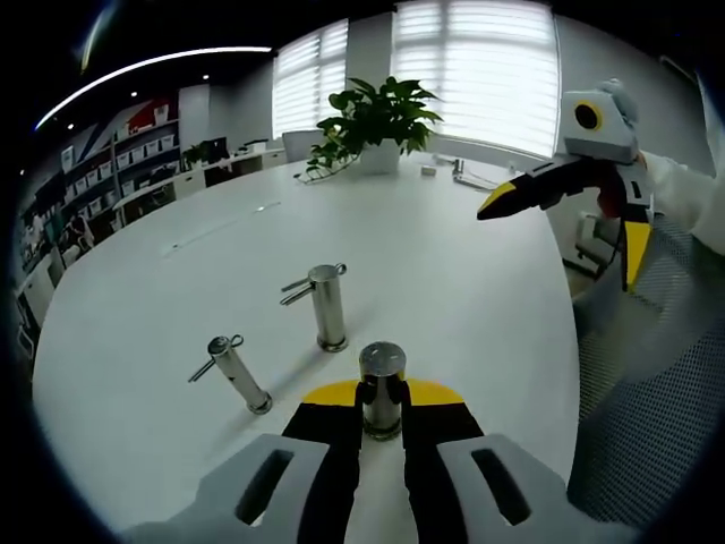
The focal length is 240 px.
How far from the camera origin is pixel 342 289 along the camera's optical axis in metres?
0.240

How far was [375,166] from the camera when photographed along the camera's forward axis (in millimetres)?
741

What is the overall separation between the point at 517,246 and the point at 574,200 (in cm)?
213.2

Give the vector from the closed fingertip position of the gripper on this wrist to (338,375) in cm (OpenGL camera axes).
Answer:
(-3.1, -1.1, -4.2)

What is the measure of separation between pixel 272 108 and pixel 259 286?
4.513 m

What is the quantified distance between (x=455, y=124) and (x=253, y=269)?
242.3cm

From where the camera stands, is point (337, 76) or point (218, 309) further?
point (337, 76)

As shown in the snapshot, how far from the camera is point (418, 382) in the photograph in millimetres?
101

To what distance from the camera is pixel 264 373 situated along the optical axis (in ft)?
0.504

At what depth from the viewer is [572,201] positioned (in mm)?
1600

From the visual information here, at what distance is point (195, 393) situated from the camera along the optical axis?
126 mm

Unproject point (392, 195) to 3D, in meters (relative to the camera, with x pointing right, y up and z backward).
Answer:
(0.036, 0.193, -0.545)

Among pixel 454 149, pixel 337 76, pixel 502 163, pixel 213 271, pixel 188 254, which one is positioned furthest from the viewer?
pixel 337 76

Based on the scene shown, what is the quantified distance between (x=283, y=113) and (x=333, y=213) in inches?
158.42

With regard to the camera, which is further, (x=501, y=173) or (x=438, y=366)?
(x=501, y=173)

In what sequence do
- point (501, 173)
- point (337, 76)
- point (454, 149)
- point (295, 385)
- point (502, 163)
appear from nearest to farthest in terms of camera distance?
point (295, 385) < point (501, 173) < point (502, 163) < point (454, 149) < point (337, 76)

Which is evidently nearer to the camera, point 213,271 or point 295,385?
point 295,385

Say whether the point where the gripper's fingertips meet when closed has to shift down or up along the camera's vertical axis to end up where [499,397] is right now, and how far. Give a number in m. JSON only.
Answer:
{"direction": "down", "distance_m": 0.027}

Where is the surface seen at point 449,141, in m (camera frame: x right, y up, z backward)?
(0.710, 1.347, -2.034)

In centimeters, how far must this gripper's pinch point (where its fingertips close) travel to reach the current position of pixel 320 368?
6.5

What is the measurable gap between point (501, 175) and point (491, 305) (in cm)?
116.6

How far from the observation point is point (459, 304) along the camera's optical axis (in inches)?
8.88

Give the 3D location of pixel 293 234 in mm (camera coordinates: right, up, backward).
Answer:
(-129, 67, -352)

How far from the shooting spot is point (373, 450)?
11.4cm

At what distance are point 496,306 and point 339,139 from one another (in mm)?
723

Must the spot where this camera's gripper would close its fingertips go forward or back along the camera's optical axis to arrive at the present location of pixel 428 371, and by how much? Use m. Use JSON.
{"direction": "forward", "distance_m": 0.047}

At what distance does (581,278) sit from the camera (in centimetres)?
166.2
